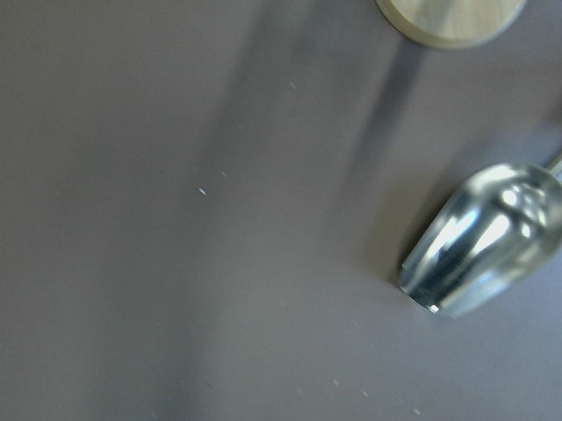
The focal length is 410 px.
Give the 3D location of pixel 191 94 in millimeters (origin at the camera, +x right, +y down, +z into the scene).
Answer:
(-76, -96, 340)

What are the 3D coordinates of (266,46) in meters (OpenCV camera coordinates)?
(-0.013, -0.139, 0.346)

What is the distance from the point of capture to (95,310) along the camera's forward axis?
335 millimetres

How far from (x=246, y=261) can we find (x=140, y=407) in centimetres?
15.0

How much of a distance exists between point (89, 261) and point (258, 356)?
163 millimetres

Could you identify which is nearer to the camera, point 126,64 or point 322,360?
point 126,64

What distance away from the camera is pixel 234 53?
343 millimetres

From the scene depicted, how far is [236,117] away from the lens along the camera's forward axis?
34.4 centimetres

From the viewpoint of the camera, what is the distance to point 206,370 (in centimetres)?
34.6

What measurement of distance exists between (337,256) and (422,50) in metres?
0.198

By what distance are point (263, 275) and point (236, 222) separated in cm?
5.2

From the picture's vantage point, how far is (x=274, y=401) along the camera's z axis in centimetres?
35.2

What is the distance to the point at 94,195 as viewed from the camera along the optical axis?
0.334 metres

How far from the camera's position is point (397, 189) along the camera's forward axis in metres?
0.360

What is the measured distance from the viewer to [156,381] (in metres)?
0.341

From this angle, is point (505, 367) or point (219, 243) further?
point (505, 367)

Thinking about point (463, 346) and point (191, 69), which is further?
point (463, 346)

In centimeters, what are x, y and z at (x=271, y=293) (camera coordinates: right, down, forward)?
(-0.9, 7.3, 35.0)

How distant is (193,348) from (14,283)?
154 millimetres

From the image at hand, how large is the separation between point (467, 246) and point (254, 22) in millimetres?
260

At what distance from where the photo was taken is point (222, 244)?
0.345 metres
